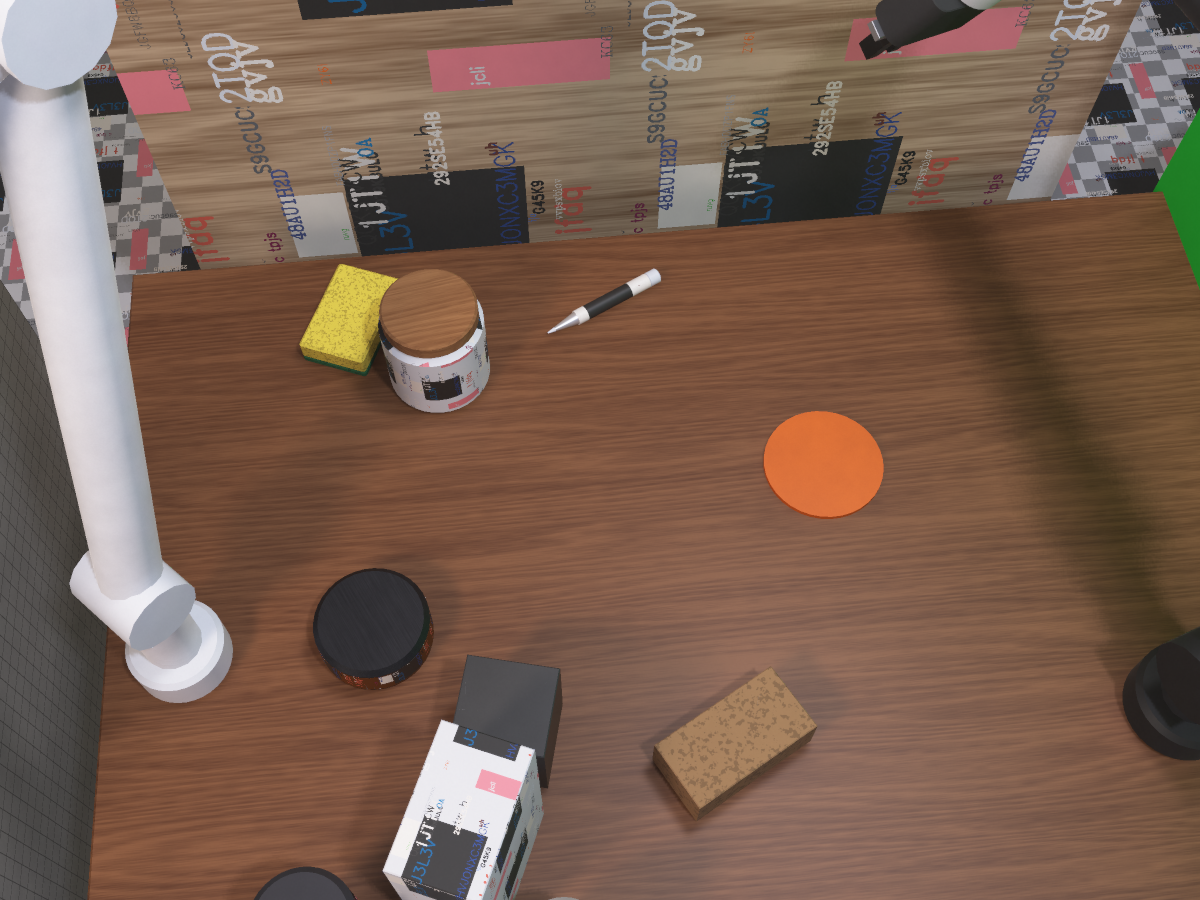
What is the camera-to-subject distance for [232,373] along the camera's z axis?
112.9 cm

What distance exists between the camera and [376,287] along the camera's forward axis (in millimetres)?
1141

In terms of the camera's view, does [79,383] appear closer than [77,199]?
No

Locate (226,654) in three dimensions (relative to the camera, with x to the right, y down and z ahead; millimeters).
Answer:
(-272, 149, 992)

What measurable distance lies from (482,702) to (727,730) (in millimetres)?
173

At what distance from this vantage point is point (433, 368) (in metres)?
1.04

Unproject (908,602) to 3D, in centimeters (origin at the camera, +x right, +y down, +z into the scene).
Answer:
(23.4, 11.6, 103.4)

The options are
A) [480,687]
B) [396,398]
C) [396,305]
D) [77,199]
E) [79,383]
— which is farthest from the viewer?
[396,398]

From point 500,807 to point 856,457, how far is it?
0.44 meters

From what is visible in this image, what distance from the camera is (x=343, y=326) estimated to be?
112.2cm

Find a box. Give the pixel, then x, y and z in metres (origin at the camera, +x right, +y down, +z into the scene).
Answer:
(733, 743), at (0.092, 0.203, 0.944)

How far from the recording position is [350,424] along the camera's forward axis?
3.629 ft

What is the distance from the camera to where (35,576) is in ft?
3.94

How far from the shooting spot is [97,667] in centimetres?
134.4

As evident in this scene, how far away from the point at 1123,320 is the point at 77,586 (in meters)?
0.85

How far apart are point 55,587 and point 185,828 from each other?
38.8 cm

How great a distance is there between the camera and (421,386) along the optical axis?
42.13 inches

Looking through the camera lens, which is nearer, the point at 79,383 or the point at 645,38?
the point at 79,383
